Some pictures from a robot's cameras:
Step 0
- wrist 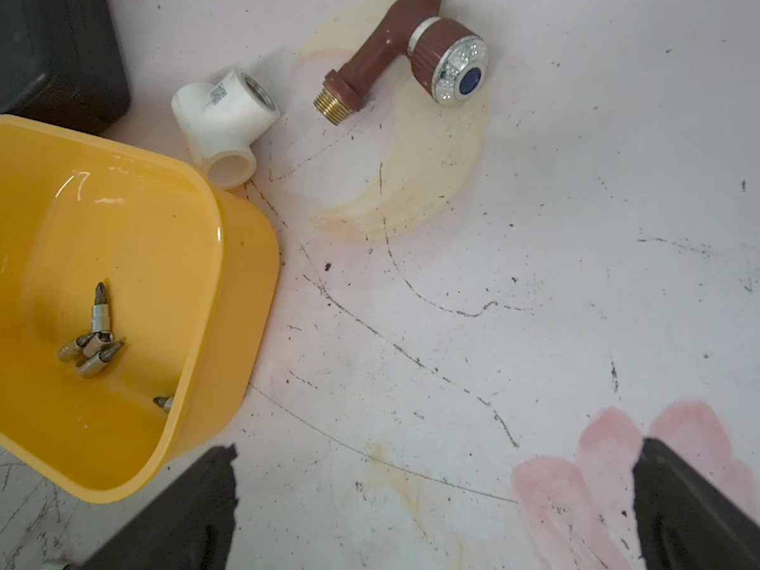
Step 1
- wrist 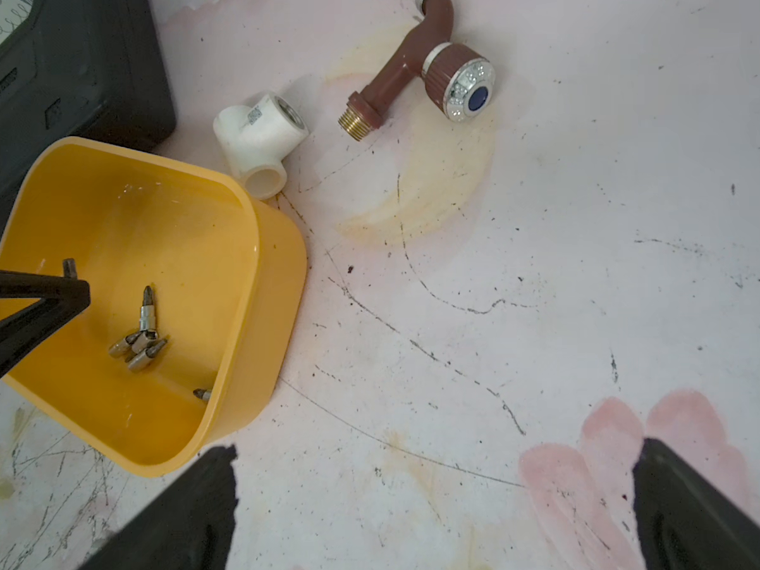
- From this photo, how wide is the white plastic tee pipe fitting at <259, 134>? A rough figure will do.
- Approximately 0.06 meters.
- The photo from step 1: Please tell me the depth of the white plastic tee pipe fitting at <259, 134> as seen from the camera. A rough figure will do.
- 0.29 meters, roughly.
